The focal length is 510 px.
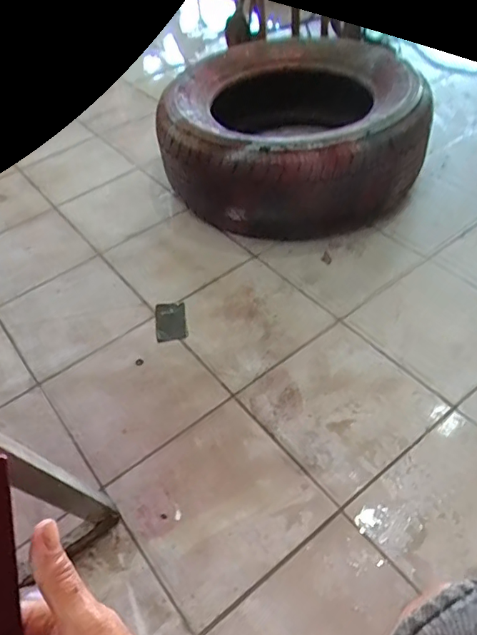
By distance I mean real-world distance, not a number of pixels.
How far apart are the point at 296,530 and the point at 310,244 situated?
2.231ft

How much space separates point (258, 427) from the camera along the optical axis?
0.960 m

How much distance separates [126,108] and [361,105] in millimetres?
1223

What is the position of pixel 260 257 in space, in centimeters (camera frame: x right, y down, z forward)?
(5.5, -14.8, 124.9)

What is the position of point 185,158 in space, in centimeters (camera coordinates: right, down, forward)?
(-13.1, -39.3, 125.7)

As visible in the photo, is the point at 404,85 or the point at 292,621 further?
the point at 404,85

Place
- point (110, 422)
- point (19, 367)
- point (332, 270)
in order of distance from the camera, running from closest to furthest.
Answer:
point (110, 422)
point (19, 367)
point (332, 270)

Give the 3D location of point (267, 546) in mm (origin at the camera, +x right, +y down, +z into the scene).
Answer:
(46, 368, 818)

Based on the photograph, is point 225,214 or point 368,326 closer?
point 368,326

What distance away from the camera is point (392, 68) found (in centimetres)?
128.9

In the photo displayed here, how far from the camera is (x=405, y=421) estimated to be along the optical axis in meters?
0.944

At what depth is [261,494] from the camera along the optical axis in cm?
87.3

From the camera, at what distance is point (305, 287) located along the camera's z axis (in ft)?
3.913

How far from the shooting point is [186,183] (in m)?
1.337

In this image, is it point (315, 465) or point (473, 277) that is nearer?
point (315, 465)

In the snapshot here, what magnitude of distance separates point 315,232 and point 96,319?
22.29 inches

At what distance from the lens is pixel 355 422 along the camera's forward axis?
0.948 m

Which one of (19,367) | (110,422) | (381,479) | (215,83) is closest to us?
(381,479)

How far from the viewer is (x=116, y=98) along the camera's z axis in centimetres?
221.3

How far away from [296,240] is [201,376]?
43.4 centimetres

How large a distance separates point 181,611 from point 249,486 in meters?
0.216

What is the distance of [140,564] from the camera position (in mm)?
814

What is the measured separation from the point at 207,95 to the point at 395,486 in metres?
1.132
